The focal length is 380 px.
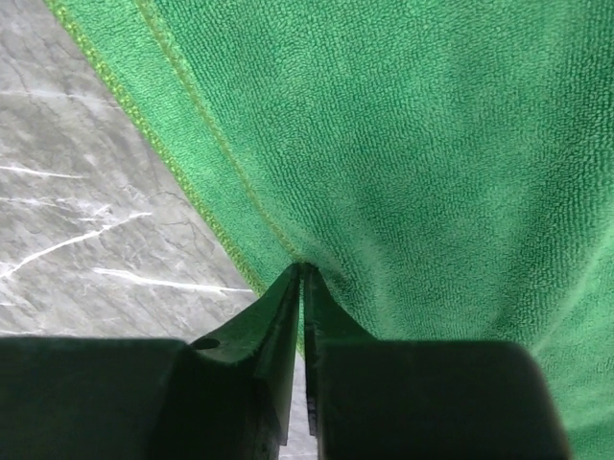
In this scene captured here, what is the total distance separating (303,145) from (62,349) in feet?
0.30

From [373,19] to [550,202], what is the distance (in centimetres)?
7.8

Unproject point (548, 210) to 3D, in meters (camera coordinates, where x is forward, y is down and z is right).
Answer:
(0.119, -0.006, 0.074)

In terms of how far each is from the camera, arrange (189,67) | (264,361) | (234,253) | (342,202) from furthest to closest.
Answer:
(234,253), (342,202), (189,67), (264,361)

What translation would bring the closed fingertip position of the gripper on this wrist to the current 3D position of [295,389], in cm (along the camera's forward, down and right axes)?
(5.9, 7.1, -0.6)

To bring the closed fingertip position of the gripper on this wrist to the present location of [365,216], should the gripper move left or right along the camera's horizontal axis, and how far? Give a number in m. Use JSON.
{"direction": "right", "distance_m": 0.023}

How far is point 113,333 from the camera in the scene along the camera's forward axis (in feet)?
0.64

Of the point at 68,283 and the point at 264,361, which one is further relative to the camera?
the point at 68,283

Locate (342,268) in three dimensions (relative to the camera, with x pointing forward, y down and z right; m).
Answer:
(0.144, 0.016, 0.011)

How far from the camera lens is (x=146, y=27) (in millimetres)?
100

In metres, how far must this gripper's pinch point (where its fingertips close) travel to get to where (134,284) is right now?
0.08

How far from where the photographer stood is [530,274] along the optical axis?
0.14 metres

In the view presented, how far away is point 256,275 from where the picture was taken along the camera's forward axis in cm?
15.5

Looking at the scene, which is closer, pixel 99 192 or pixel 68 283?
pixel 99 192

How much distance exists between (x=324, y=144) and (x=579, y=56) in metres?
0.07

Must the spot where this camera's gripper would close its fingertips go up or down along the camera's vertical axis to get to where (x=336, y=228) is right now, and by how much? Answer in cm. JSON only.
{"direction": "up", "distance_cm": 1.8}

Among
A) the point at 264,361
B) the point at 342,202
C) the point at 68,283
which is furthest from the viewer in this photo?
the point at 68,283

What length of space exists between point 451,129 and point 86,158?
0.399 ft

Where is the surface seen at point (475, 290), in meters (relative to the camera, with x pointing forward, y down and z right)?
(0.146, 0.024, 0.063)

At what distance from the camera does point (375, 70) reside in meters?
0.10

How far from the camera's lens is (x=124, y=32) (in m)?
0.10

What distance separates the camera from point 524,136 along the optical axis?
106 millimetres

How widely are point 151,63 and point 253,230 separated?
63 millimetres

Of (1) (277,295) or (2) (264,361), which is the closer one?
(2) (264,361)

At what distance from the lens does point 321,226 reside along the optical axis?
5.23 inches

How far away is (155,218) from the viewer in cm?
14.4

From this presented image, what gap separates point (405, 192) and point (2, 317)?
8.60 inches
